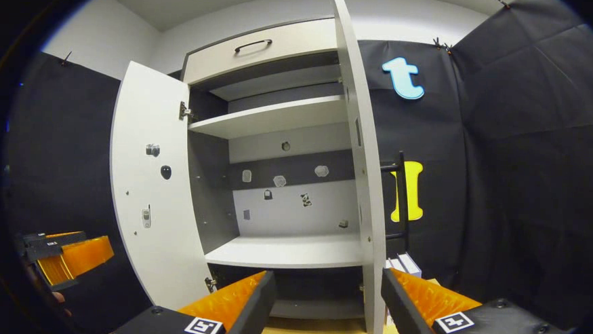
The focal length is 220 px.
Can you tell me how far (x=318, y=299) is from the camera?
0.573 m

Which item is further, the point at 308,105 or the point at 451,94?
the point at 451,94

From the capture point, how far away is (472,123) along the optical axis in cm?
74.6

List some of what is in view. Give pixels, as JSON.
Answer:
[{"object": "black handle", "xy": [400, 197]}]

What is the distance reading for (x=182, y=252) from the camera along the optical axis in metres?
0.500

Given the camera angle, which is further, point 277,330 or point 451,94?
point 451,94

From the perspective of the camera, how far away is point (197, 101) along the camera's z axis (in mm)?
672

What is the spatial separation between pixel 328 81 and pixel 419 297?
0.815m

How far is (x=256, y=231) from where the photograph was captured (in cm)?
82.6

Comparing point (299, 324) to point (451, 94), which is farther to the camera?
point (451, 94)

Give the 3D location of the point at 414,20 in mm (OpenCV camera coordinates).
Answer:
(682, -1059, 906)

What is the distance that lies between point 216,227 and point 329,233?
1.345ft

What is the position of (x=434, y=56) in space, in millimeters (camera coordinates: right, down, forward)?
(656, -639, 783)

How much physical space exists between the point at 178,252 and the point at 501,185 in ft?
3.894

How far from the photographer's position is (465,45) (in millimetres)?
695

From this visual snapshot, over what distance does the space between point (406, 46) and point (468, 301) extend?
1164 millimetres

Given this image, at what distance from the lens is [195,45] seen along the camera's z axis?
1.195 metres

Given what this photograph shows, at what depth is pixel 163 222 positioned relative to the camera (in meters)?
0.465
